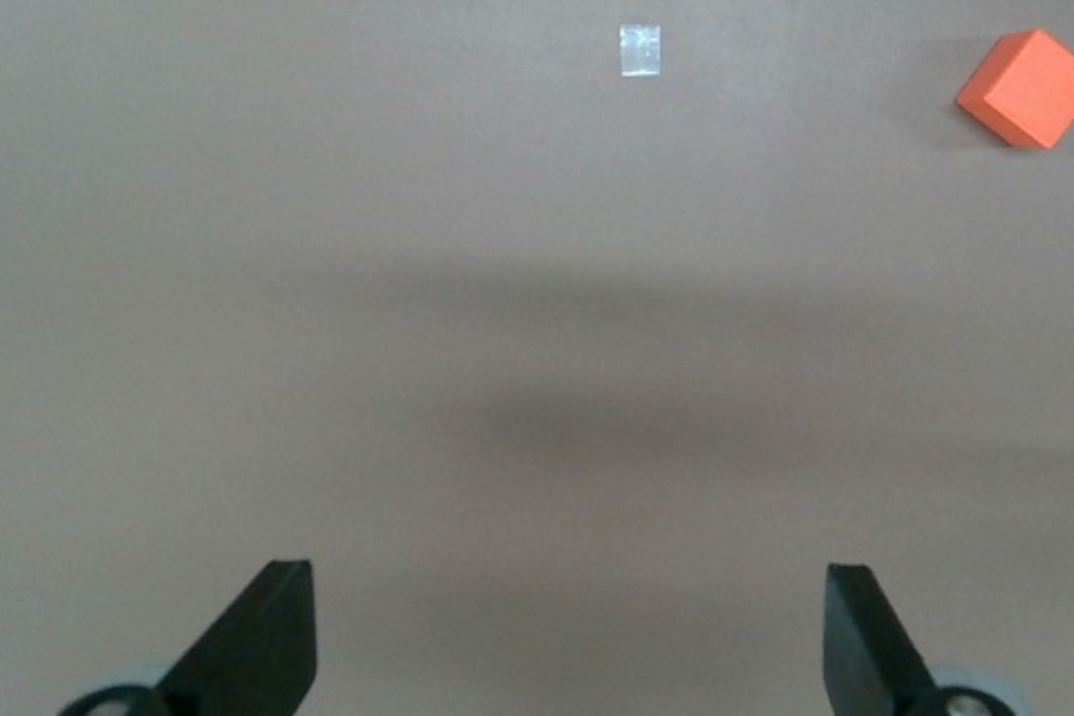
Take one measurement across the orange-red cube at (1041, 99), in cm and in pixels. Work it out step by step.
Physical span: about 6.3 cm
Endpoints: (985, 56), (1073, 124)
Apparent span = sqrt((1073 - 985)^2 + (124 - 56)^2) = 111 px
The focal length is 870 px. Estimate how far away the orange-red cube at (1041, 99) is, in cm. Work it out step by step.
Depth = focal length * physical span / apparent span = 870 * 6.3 / 111 = 49.4 cm
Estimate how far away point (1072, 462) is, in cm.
56.5
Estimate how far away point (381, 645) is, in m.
0.599
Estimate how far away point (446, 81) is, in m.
0.534
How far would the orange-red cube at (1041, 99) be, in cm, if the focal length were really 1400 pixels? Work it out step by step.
Depth = focal length * physical span / apparent span = 1400 * 6.3 / 111 = 79.5 cm
